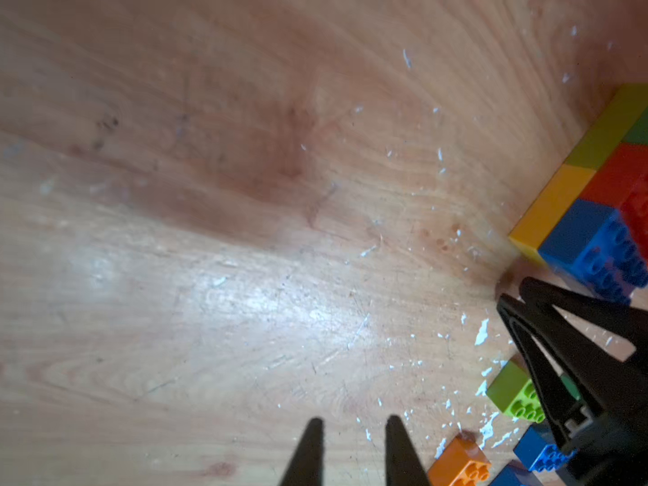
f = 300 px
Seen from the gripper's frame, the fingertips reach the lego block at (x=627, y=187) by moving 13 cm to the right, 5 cm up and 8 cm forward.
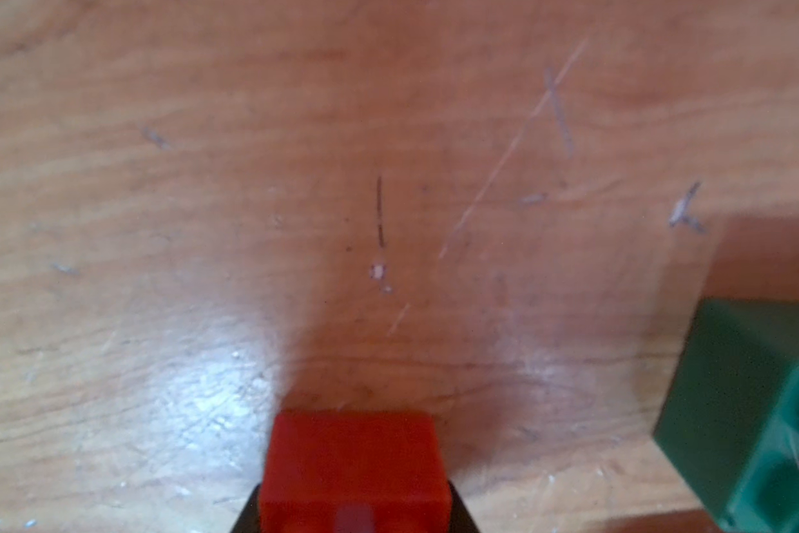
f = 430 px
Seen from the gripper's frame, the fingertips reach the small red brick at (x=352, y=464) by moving 0 cm to the left, 2 cm up and 1 cm back.
